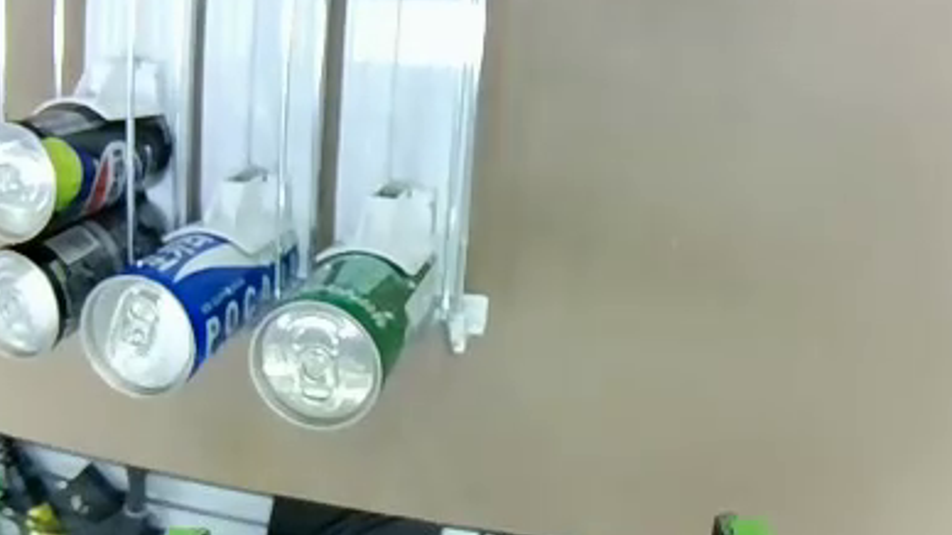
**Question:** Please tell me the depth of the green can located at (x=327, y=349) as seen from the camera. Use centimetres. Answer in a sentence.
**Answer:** Looking through the camera, the green can located at (x=327, y=349) is about 33 cm away.

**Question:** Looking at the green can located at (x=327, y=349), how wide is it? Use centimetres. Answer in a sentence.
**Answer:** A gripper closing on the green can located at (x=327, y=349) needs an opening of about 5 cm.

